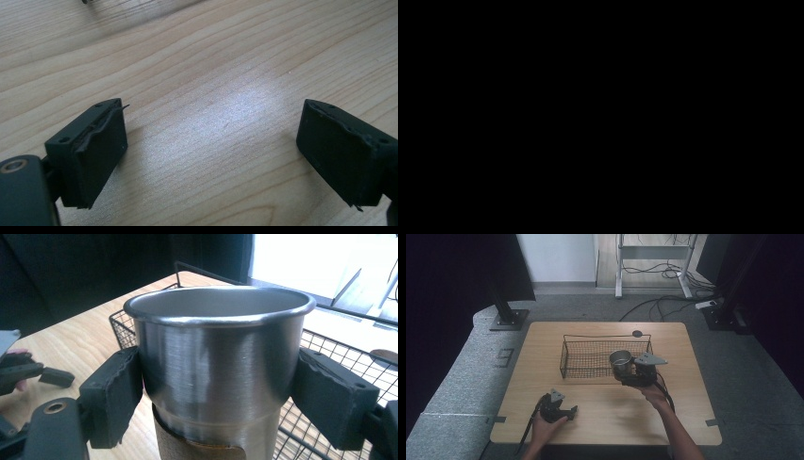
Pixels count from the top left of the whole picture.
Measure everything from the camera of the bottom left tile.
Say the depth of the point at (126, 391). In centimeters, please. 7.5
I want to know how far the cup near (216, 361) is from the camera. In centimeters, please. 5.9
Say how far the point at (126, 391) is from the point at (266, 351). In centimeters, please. 5.1
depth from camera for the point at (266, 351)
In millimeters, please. 61
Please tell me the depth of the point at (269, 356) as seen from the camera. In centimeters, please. 6.2
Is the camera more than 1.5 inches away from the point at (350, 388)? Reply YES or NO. YES
